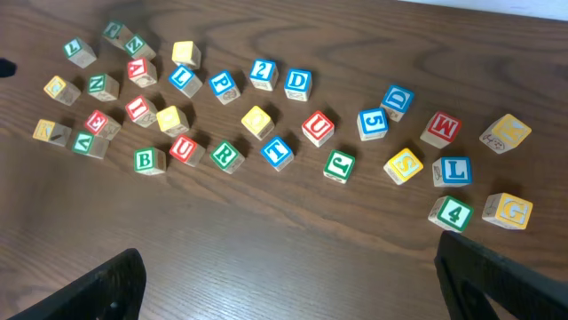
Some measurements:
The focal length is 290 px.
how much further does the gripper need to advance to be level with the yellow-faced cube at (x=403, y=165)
Looking down the gripper's axis, the fingertips are behind the yellow-faced cube at (x=403, y=165) by 9.0 inches.
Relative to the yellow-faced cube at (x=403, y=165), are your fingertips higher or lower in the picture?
The fingertips are lower in the picture.
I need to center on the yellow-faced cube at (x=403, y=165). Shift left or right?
To center on the yellow-faced cube at (x=403, y=165), the arm must translate right.
